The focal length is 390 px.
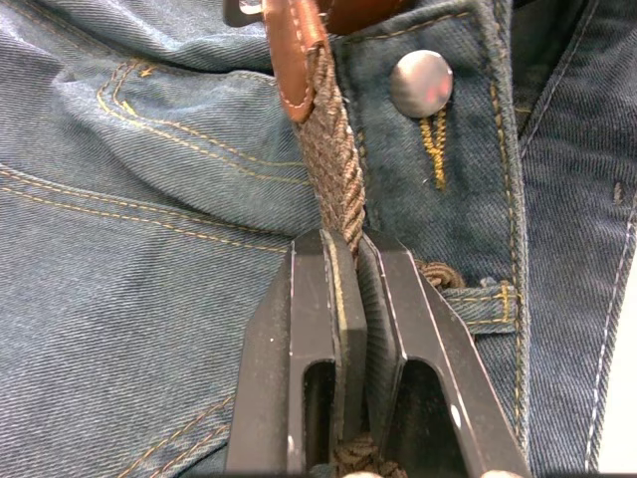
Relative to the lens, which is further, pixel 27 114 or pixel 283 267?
pixel 27 114

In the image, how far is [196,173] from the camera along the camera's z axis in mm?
120

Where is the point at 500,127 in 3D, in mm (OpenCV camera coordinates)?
(38, -23, 82)

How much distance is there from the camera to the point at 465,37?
80 mm

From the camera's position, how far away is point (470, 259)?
0.292 ft

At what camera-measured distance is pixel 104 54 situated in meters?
0.155

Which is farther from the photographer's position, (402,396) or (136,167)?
(136,167)

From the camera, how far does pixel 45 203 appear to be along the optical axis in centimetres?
14.0

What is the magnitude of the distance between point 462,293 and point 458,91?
0.044 metres

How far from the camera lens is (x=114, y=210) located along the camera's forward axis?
0.433 feet

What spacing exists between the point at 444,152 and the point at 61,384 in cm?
11.8

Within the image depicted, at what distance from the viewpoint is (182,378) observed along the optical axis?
0.105 metres

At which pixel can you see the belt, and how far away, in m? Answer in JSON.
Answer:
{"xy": [326, 158], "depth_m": 0.084}

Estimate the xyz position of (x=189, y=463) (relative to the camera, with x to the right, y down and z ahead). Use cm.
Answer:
(-3.1, 5.5, 9.5)

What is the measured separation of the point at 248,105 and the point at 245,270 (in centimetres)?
5.2

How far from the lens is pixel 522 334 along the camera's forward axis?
0.274ft

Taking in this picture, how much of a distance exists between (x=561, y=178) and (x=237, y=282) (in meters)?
0.094

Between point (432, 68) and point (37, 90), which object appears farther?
point (37, 90)
